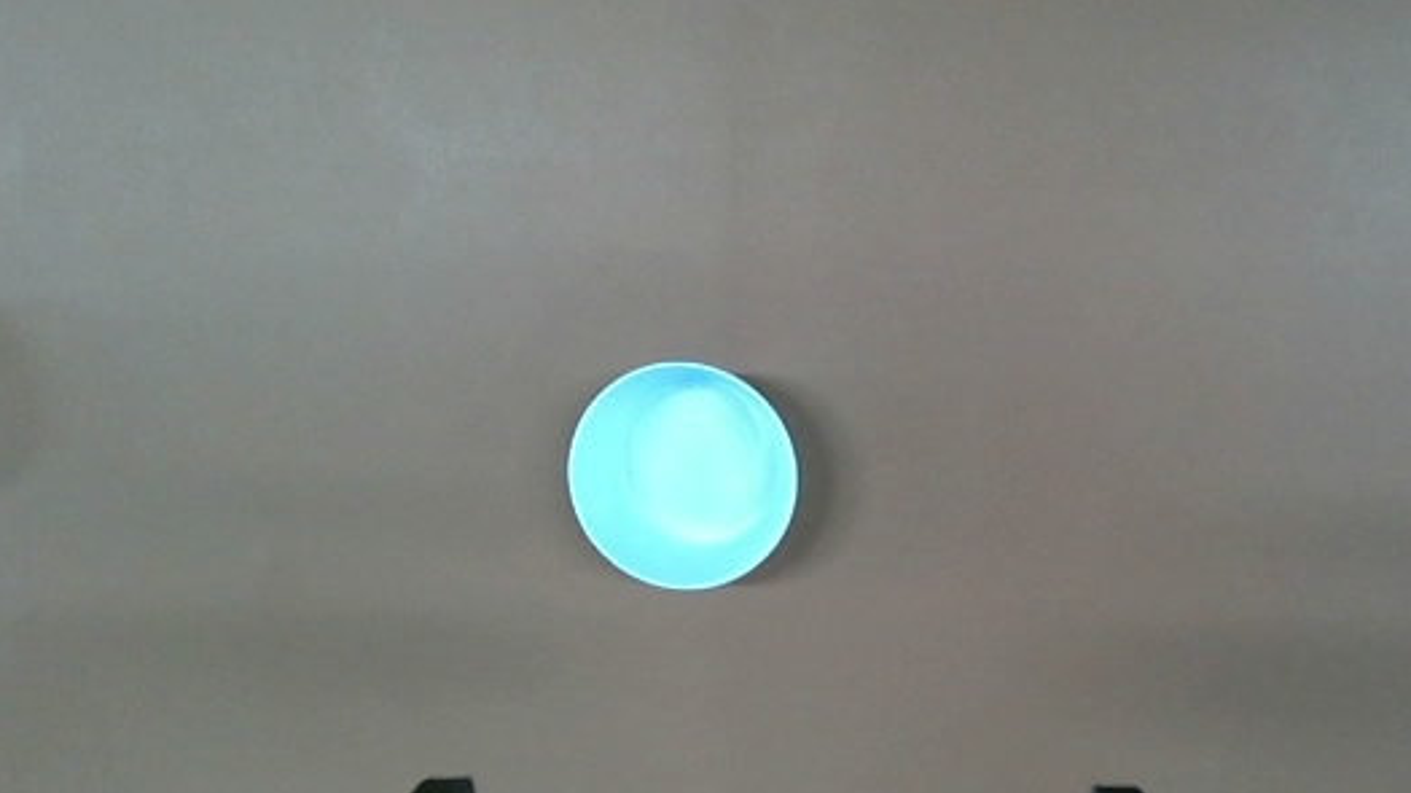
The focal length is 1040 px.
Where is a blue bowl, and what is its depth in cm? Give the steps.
Pixel: (683, 479)
Opposite edges: (568, 477), (796, 477)
Size in pixels = 796 - 568 = 228 px
Real size ≈ 11.9 cm
Distance = focal length × real size / size in pixels = 1040 × 11.9 / 228 = 54.3 cm
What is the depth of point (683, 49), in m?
0.54
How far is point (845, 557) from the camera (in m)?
0.58
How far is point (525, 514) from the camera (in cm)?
58.8
